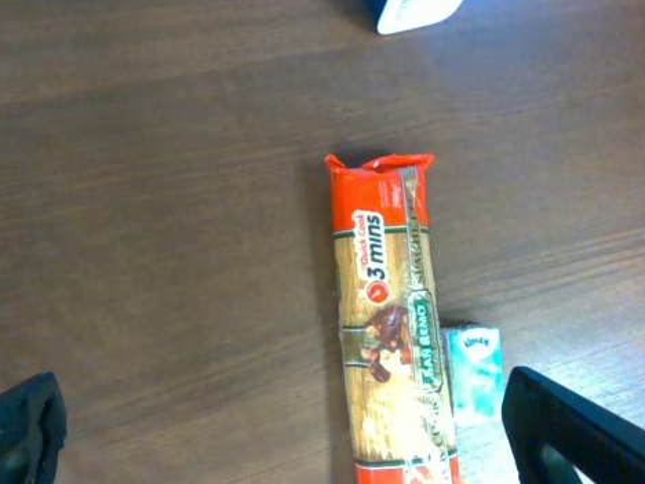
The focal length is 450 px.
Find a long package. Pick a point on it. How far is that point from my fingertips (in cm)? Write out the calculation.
Where the fingertips would meet: pixel (282, 395), depth ≈ 9.5 cm
Long package: pixel (390, 333), depth ≈ 35.2 cm
Forward = object depth - fingertip depth = 35.2 - 9.5 = 25.7 cm
Right of the fingertips ≈ 8.3 cm
Down from the fingertips ≈ 4.2 cm
Total distance = √(forward² + right² + down²) = √(25.7² + 8.3² + 4.2²) = 27.3 cm
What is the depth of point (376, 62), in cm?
42.9
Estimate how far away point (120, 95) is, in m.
0.38
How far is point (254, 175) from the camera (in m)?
0.39
